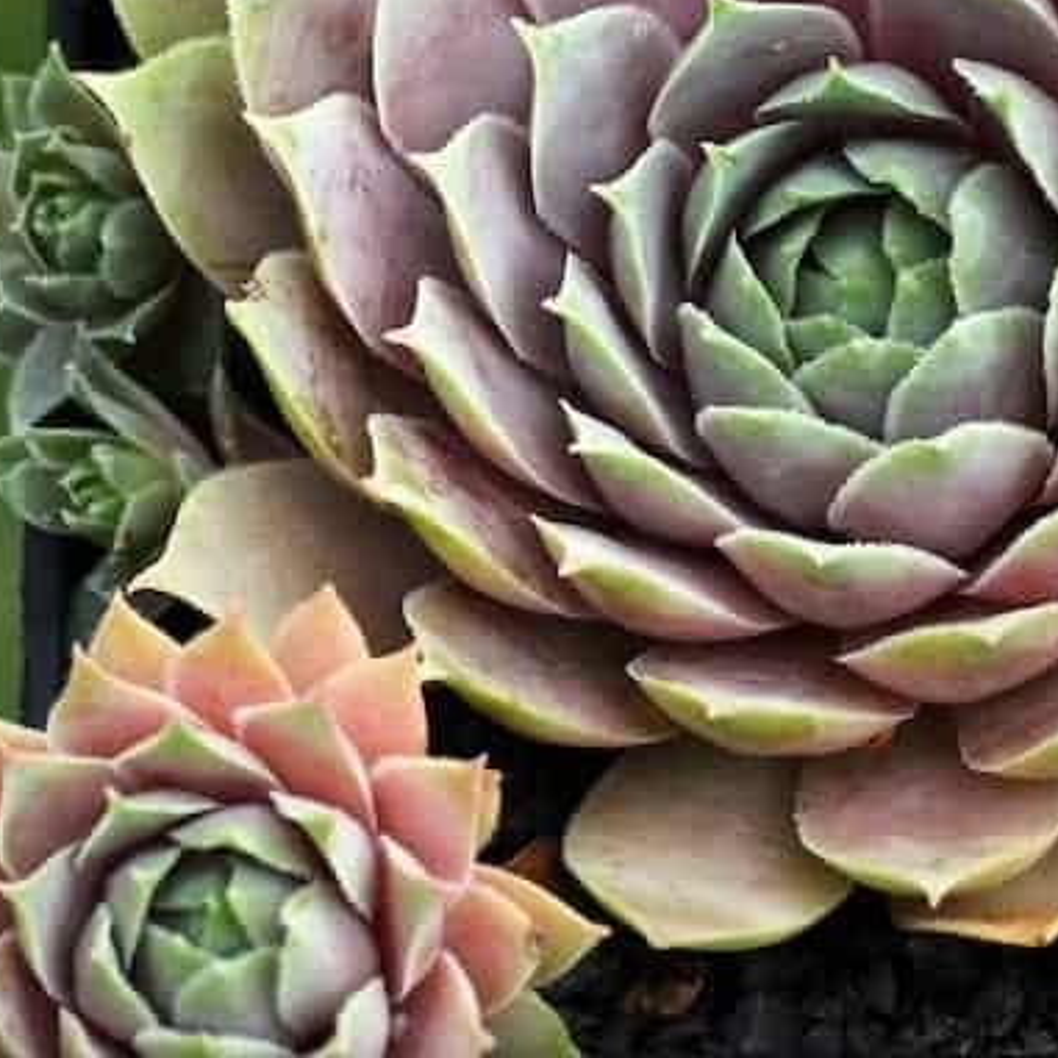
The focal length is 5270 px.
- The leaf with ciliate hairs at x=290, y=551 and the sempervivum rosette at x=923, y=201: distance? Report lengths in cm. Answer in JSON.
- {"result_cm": 3.6}
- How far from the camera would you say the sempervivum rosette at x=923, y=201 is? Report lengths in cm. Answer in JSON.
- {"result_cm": 26.4}
